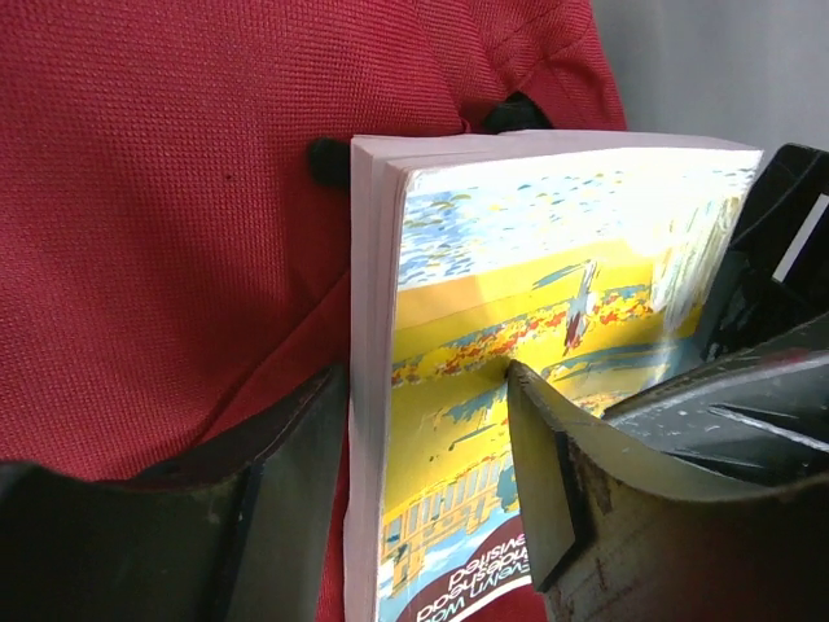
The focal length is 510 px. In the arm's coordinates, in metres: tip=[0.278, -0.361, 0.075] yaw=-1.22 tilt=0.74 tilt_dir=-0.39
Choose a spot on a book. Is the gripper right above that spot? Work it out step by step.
Book: at (560, 252)
Where the gripper would land: (424, 376)
Error right in the picture ≈ 0.032 m
Error up in the picture ≈ 0.037 m
Picture right, in the arm's axes = (cos(yaw), sin(yaw)) = (cos(-1.22), sin(-1.22)) = (0.344, -0.939)
Picture up, in the arm's axes = (-sin(yaw), cos(yaw)) = (0.939, 0.344)
Move = error right * picture right + error up * picture up = 0.032 * (0.344, -0.939) + 0.037 * (0.939, 0.344) = (0.046, -0.017) m
New position = tip + move = (0.278, -0.361) + (0.046, -0.017) = (0.324, -0.378) m
Length of the move = sqrt(0.046^2 + (-0.017)^2) = 0.049 m
Lined up (within 0.02 m)? 0.049 >= 0.02, so no
